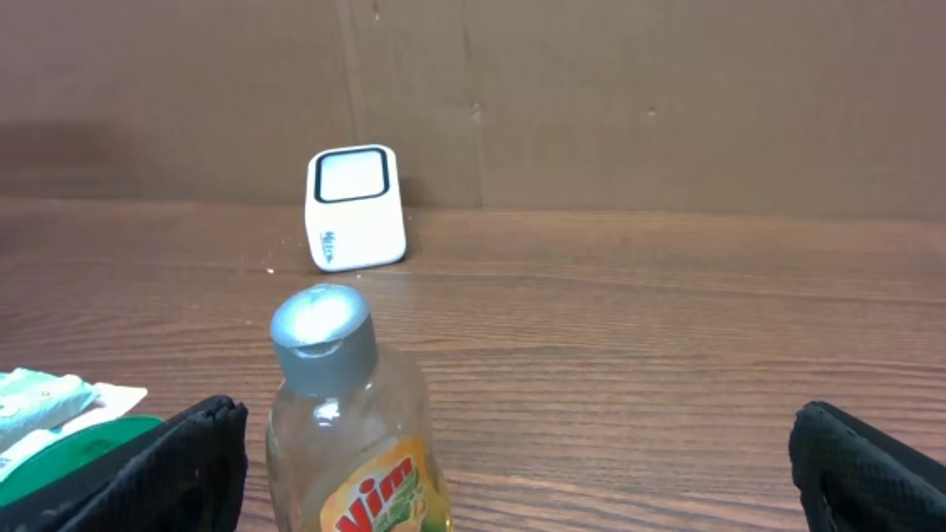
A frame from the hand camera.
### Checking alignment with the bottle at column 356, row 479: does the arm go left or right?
Left

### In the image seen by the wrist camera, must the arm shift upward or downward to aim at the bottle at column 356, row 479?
Down

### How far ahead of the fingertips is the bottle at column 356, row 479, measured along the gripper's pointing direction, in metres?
0.058 m

